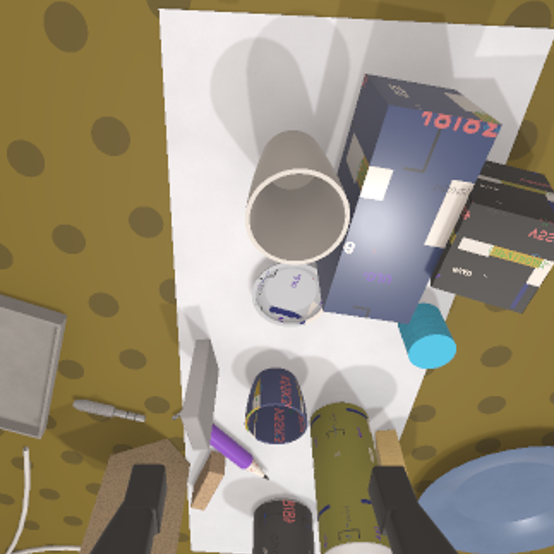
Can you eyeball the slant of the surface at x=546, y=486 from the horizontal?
0 degrees

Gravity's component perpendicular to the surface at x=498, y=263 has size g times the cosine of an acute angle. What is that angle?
16 degrees

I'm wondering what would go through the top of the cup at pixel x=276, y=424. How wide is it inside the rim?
1.8 inches

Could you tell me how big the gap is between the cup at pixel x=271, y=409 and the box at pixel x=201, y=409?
1.0 inches

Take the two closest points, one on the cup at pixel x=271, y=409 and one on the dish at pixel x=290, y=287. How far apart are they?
1.9 inches

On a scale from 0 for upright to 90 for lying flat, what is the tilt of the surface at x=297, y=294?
90 degrees

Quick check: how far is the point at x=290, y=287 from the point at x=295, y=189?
3.0 inches

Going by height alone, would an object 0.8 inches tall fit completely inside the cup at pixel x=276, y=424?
yep

